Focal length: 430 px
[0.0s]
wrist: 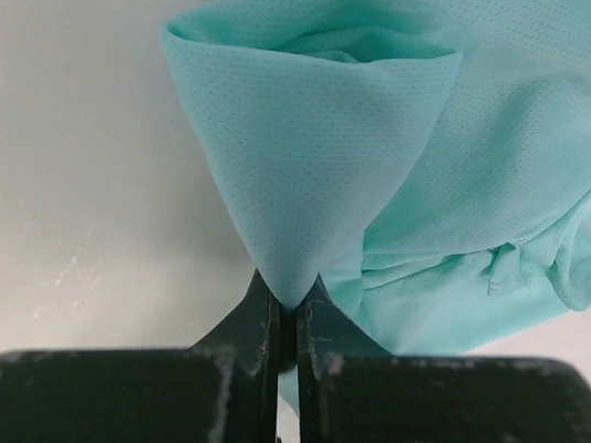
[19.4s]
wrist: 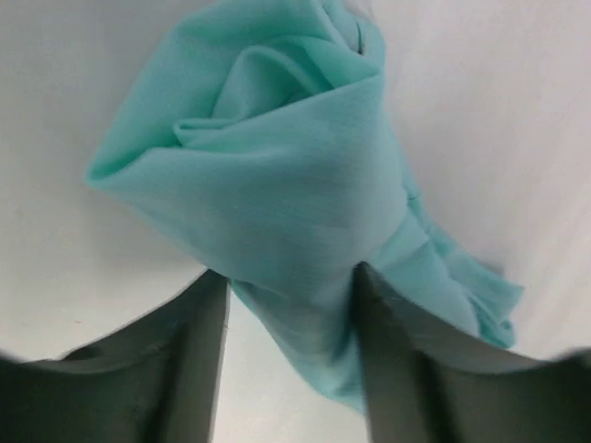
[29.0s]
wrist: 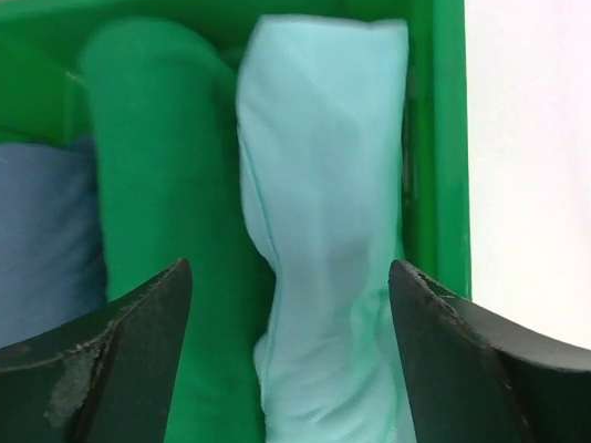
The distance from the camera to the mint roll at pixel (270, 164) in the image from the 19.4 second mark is 0.105 metres.
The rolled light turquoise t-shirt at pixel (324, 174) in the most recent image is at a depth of 0.174 metres.
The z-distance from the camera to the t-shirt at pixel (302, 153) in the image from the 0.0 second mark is 0.100 metres.
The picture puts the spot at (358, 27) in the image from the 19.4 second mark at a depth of 0.129 metres.
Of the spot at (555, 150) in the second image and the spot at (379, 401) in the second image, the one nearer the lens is the spot at (379, 401) in the second image.
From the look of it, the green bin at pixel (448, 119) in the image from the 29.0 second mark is 0.173 metres from the camera.
